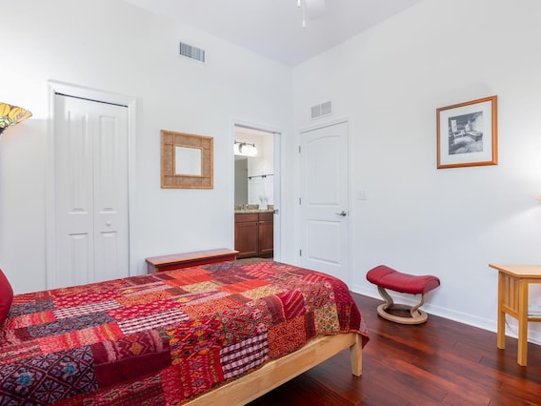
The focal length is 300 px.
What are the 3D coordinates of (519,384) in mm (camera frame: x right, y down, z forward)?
(1481, 1079, 1757)

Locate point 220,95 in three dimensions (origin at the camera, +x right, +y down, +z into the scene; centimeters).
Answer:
(-60, -130, 360)

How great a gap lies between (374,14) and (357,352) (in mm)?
3215

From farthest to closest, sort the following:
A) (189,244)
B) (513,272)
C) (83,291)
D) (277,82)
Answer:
(277,82) > (189,244) > (513,272) > (83,291)

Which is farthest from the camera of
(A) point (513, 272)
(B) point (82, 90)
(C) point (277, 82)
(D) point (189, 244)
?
(C) point (277, 82)

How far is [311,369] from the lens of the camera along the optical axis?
1.96m

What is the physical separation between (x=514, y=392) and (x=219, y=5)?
380cm

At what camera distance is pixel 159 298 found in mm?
1518

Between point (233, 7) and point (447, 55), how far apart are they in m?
2.12

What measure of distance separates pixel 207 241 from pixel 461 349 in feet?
8.51

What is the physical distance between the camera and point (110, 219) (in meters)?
2.85

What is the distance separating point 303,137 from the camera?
4.21 meters

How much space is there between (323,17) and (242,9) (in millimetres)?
847

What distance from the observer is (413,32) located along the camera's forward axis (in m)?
3.00

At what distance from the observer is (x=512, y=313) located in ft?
6.81

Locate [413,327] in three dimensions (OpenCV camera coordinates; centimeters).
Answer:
(125, 108, 258)

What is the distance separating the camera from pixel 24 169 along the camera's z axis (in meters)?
2.42

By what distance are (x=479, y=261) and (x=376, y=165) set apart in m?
1.36

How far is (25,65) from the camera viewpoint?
2425 millimetres

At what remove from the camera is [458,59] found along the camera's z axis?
2.70 m

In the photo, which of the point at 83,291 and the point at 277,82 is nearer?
the point at 83,291

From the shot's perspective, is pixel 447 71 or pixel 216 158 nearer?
pixel 447 71

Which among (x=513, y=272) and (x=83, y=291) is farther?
(x=513, y=272)
